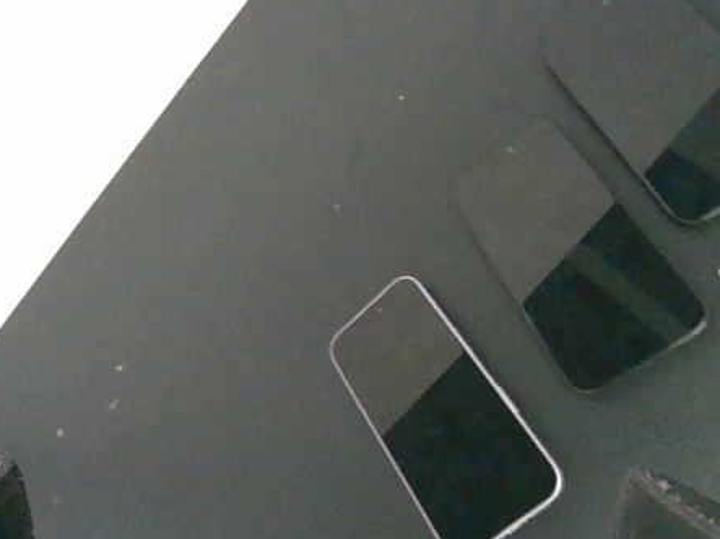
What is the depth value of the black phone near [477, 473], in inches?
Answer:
Approx. 12.6 inches.
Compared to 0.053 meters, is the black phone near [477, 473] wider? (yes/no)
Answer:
Yes.
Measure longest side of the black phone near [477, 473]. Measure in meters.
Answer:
Approx. 0.152 meters.
